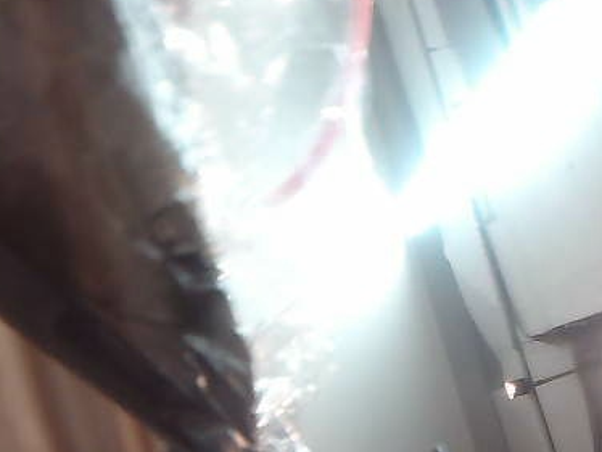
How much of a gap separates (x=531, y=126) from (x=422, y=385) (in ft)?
7.417

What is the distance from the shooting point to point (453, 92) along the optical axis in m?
4.742

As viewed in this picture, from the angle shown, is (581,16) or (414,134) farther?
(414,134)

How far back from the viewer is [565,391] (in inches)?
166.40

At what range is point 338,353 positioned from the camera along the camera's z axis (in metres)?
5.012

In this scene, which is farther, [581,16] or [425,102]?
[425,102]

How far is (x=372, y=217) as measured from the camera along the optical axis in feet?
17.265

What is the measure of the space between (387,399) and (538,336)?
1258mm

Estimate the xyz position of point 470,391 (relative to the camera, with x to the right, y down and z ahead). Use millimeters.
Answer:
(1200, 1177, 5141)

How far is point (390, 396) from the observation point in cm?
502.5

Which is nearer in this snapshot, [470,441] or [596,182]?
[596,182]

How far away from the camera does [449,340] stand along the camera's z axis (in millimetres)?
5191

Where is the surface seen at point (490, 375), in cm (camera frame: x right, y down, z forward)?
(135.6, 108.0, 519.6)

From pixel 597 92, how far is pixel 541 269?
1239mm

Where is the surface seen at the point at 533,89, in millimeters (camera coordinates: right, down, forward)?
(1121, -662, 3402)

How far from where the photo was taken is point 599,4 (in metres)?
2.742

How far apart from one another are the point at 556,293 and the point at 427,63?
1855 mm

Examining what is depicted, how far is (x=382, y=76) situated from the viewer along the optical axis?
549.0 centimetres

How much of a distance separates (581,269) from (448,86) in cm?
178.4

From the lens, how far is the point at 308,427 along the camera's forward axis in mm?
4874

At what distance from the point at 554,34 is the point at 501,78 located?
0.579 metres
